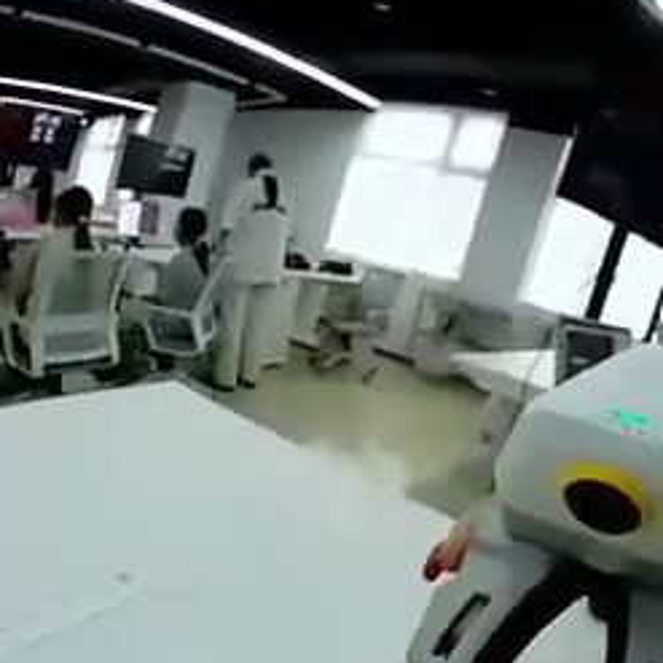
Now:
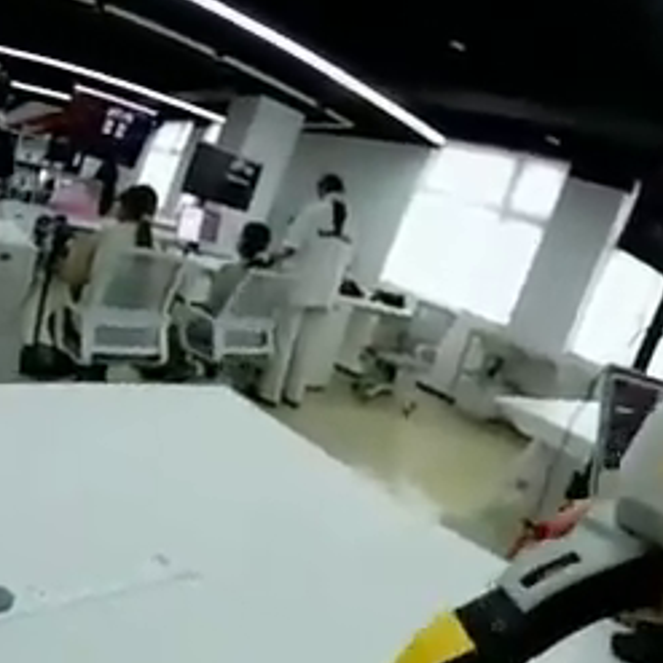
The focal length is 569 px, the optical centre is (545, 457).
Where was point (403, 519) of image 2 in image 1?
[369, 496]
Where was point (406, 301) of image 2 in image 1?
[354, 268]
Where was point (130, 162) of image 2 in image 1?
[63, 164]
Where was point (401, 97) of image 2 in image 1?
[331, 65]
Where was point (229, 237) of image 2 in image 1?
[169, 226]
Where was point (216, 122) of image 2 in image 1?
[146, 112]
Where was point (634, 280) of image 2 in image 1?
[581, 225]
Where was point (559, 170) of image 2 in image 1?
[497, 121]
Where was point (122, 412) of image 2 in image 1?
[74, 428]
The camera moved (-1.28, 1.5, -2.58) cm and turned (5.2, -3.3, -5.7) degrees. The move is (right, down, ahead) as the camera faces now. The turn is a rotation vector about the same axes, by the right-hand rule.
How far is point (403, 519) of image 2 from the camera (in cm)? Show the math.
Match in image 1: (369, 496)
Lens distortion: too large to triangulate
Depth by eye ≈ 90.0 cm
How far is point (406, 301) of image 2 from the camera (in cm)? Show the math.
Match in image 1: (354, 268)
Lens distortion: too large to triangulate
Depth by eye ≈ 512.6 cm
